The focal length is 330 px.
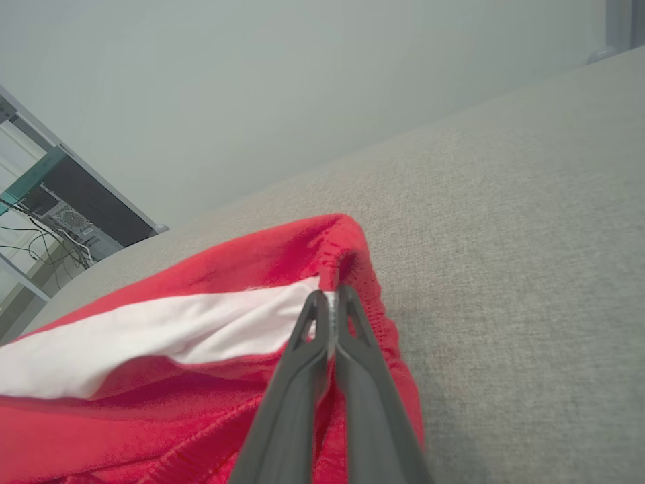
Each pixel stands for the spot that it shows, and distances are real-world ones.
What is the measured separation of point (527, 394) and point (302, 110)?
0.535 m

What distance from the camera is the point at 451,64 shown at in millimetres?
474

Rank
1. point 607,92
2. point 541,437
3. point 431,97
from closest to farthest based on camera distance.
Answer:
point 541,437 → point 607,92 → point 431,97

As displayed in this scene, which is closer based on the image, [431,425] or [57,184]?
[431,425]

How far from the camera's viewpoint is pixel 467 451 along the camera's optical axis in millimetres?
109

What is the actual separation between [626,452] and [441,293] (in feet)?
0.263

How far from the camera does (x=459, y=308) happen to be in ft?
0.474

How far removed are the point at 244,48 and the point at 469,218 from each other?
46.8cm

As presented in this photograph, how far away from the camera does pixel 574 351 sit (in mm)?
113

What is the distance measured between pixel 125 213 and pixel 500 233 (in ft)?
4.342

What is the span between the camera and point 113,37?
0.506 m

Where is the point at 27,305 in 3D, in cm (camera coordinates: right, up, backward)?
(-141.1, -30.4, -156.6)

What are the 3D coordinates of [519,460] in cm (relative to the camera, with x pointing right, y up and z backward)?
(6.2, -6.8, -10.1)

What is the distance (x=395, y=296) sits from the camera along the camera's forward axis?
0.165 m

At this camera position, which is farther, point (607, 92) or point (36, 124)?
point (36, 124)

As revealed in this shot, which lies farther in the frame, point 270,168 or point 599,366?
point 270,168

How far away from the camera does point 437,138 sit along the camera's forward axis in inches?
10.13

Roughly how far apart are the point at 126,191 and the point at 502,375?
2.647 ft

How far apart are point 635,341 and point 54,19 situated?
744 mm

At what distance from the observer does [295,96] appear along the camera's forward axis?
54.1 cm

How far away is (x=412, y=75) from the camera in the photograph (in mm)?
493

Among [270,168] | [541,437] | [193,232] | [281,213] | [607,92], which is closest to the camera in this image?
[541,437]

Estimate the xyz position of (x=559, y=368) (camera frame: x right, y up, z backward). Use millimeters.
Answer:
(82, -44, -112)
